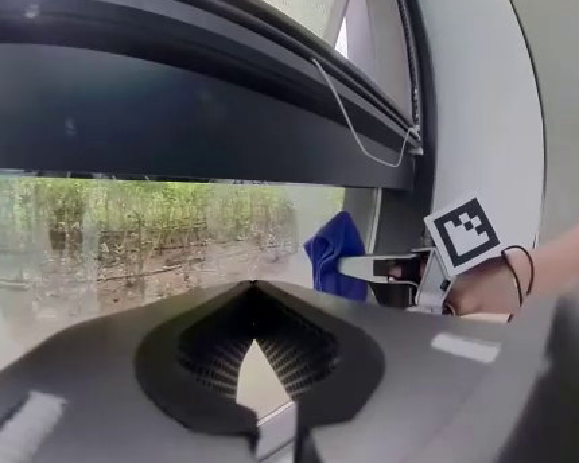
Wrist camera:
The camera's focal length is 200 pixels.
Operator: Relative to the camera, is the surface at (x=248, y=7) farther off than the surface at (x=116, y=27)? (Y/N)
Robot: Y
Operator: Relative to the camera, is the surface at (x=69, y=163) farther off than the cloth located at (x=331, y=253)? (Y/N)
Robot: N
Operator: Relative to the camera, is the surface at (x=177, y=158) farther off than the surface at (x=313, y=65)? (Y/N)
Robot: N
